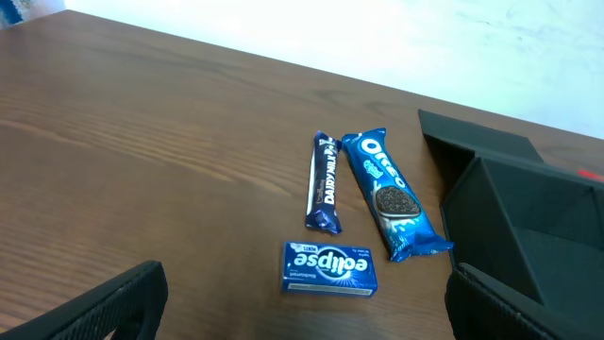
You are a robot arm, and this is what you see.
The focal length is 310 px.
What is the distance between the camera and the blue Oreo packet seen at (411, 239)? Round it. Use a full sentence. In this image, the depth of the blue Oreo packet seen at (411, 239) is roughly 27 centimeters.
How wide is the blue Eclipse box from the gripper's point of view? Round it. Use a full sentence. Side to side, the width of the blue Eclipse box is about 4 centimeters.
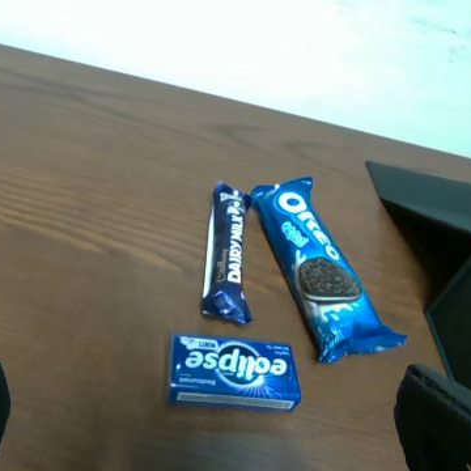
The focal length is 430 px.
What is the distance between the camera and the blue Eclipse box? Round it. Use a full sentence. In this image, the depth of the blue Eclipse box is roughly 25 centimeters.
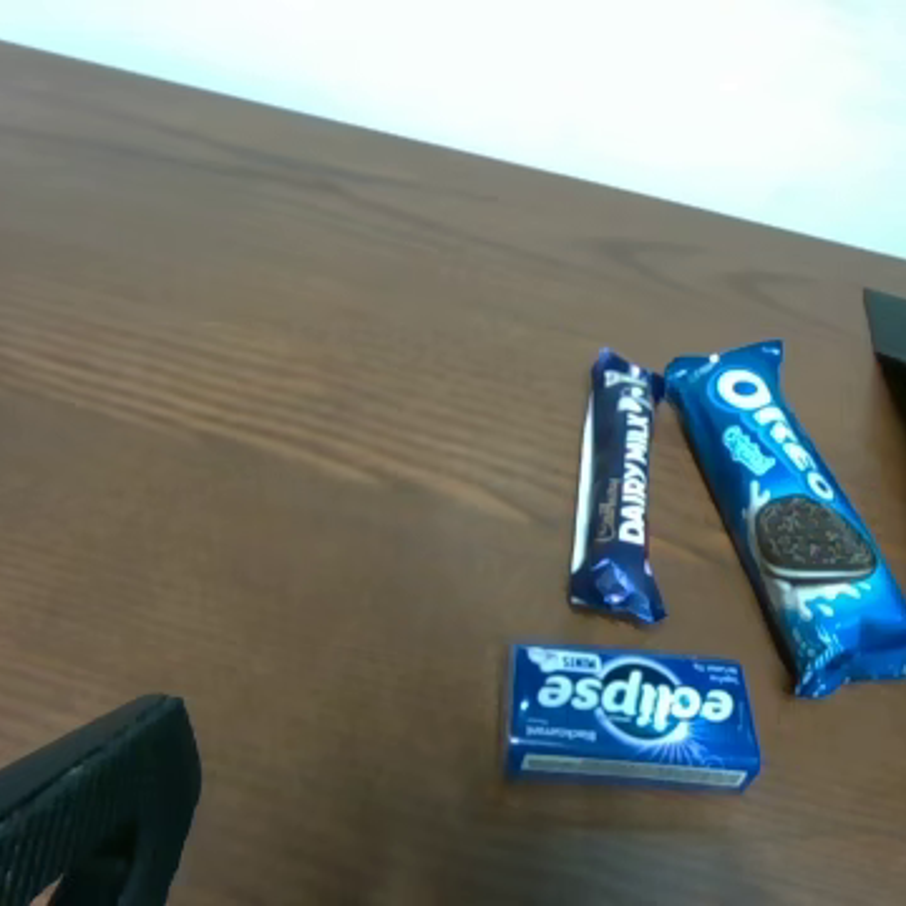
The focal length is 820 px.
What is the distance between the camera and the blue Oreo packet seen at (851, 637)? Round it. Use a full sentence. In this image, the depth of the blue Oreo packet seen at (851, 637) is roughly 27 centimeters.
